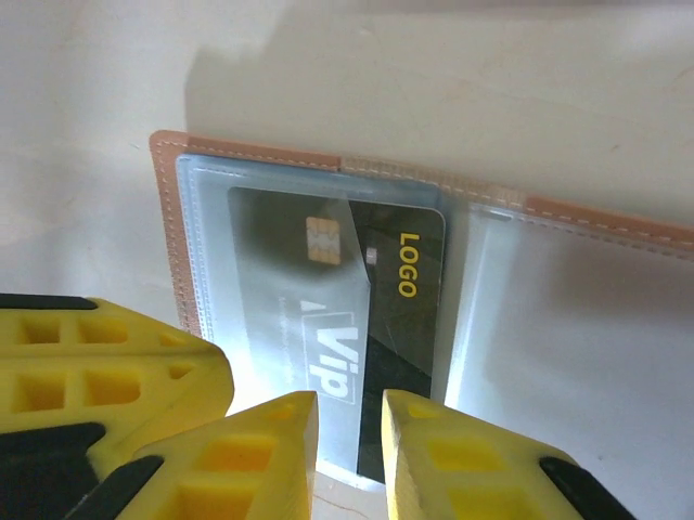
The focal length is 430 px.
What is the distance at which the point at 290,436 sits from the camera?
7.0 centimetres

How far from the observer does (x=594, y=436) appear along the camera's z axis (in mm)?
98

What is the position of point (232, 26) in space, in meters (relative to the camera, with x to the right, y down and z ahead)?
(-0.027, -0.056, 0.102)

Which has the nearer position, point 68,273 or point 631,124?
point 631,124

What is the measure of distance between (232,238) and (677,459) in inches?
4.50

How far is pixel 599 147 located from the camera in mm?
77

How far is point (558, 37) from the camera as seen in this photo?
2.90 inches

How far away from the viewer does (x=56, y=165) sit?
156mm

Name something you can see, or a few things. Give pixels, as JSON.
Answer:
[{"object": "clear film", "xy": [369, 294]}]

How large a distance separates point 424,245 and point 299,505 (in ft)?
0.175

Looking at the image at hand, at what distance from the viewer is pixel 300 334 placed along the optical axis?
113 millimetres

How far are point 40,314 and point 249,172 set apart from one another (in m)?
0.059

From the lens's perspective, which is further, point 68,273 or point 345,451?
point 68,273

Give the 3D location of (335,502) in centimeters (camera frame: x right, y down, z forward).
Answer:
(-0.4, 9.2, 16.0)

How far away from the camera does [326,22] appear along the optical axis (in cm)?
9.1

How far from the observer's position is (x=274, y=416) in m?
0.079

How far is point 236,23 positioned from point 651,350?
0.383 feet

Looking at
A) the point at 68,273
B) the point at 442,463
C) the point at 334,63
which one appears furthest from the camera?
the point at 68,273
